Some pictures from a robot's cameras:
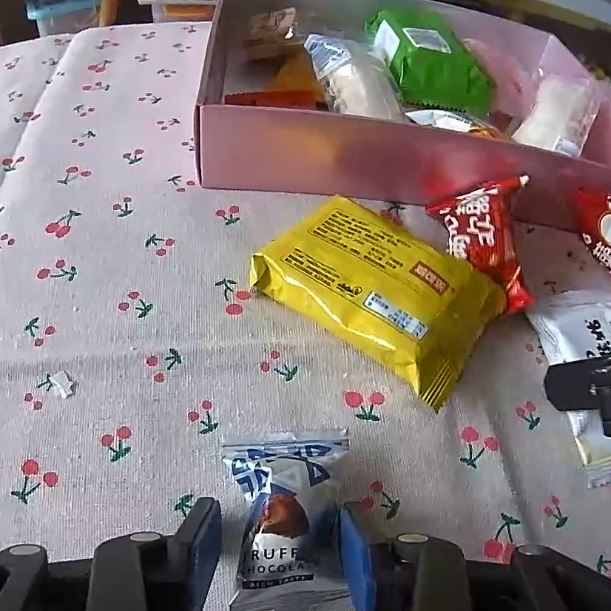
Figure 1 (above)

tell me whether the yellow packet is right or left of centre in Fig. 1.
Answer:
right
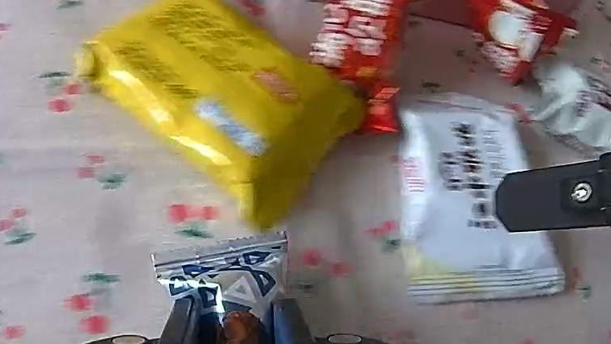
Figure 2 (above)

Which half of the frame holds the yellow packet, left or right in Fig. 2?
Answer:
left
